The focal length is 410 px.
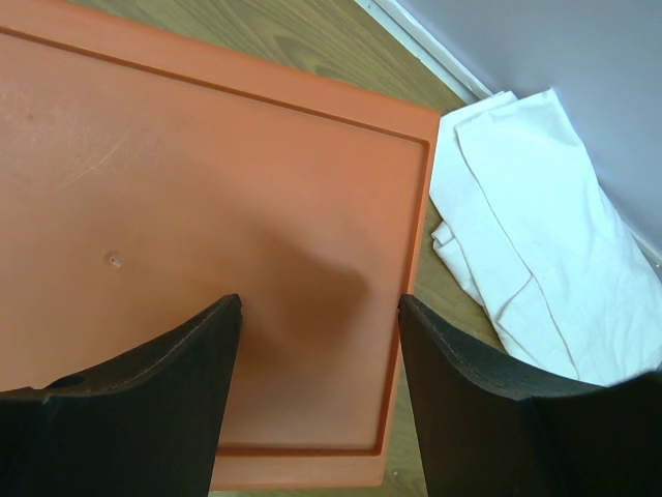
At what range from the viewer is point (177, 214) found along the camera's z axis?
14.2cm

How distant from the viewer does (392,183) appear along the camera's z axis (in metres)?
0.16

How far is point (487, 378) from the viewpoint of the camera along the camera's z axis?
0.07m

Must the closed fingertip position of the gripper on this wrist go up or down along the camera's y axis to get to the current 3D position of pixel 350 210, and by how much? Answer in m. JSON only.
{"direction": "up", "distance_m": 0.035}

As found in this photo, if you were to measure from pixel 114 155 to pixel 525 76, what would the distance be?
0.32 meters

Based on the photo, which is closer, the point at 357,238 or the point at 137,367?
the point at 137,367

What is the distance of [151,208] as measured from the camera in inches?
5.50

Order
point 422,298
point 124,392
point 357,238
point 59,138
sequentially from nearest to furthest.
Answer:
point 124,392 → point 59,138 → point 357,238 → point 422,298

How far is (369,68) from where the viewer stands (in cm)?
31.7

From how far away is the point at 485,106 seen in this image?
0.34 metres

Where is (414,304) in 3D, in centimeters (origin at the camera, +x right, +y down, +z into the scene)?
(2.6, 1.8, 13.2)

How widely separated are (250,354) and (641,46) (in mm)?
307

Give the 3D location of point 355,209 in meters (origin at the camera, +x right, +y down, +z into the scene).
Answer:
(0.008, -0.016, 0.161)

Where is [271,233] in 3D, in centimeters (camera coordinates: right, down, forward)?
(-2.3, -0.6, 15.2)

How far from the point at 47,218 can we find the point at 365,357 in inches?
4.91

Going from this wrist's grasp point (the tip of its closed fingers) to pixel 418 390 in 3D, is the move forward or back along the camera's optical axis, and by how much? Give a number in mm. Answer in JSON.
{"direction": "back", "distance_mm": 33}

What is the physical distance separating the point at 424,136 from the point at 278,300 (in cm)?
8.7

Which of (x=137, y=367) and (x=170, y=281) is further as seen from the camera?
(x=170, y=281)

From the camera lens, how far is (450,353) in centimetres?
9.1

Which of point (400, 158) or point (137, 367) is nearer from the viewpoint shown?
point (137, 367)

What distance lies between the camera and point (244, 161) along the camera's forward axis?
0.484 ft

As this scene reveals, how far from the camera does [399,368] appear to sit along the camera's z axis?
172 mm

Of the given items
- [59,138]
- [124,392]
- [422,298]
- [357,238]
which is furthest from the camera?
[422,298]

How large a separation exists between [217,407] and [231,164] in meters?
0.08

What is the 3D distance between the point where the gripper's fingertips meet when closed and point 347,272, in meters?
0.02

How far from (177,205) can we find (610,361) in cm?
41.4

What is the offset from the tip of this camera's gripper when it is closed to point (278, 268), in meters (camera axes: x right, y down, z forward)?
(-0.015, -0.013, 0.005)
